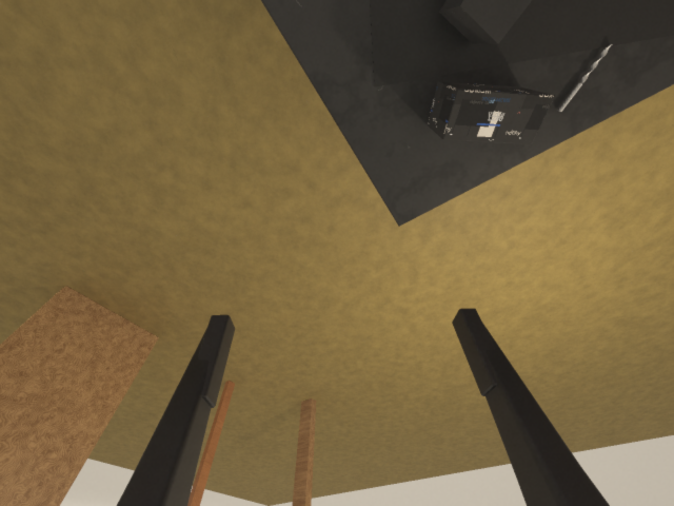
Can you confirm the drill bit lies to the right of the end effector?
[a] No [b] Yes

[b] Yes

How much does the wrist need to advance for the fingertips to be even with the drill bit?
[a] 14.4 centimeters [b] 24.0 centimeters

[b] 24.0 centimeters

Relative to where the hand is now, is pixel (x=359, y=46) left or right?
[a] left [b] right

[b] right

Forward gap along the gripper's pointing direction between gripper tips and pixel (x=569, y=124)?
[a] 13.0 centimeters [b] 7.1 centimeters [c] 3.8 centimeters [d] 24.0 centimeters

[d] 24.0 centimeters

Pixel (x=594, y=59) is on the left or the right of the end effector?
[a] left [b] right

[b] right

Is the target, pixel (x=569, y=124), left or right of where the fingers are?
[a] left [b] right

[b] right

